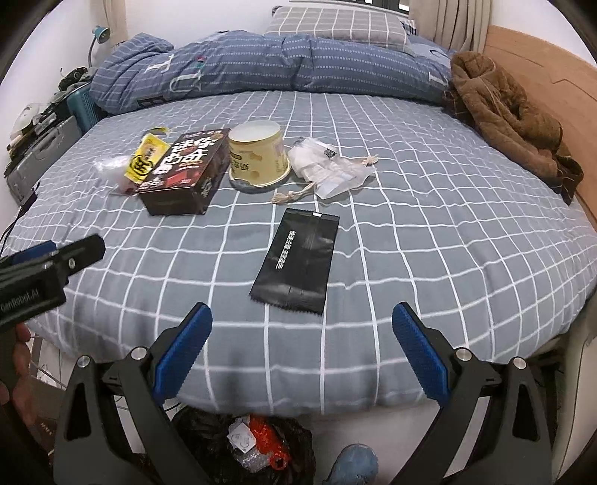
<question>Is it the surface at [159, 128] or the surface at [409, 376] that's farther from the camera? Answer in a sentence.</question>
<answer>Comparing how far the surface at [159, 128] and the surface at [409, 376] are from the camera, the farther is the surface at [159, 128].</answer>
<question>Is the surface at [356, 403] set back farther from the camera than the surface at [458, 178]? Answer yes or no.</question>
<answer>No.</answer>
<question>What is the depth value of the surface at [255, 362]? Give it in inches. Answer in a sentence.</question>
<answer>The camera is separated from the surface at [255, 362] by 6.2 inches.</answer>
